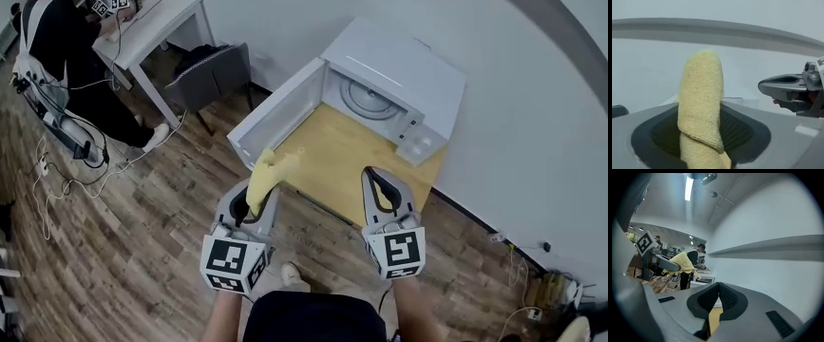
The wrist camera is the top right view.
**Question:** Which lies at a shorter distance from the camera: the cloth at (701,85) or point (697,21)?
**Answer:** The cloth at (701,85).

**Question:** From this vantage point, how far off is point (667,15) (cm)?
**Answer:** Estimated at 52.4 centimetres.

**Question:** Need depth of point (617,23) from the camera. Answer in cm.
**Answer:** Depth: 53.1 centimetres.

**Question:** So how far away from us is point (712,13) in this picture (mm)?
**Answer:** Looks like 566 millimetres.

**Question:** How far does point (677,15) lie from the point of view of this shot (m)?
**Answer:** 0.535 metres, roughly.

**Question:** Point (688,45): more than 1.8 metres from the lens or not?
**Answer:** No

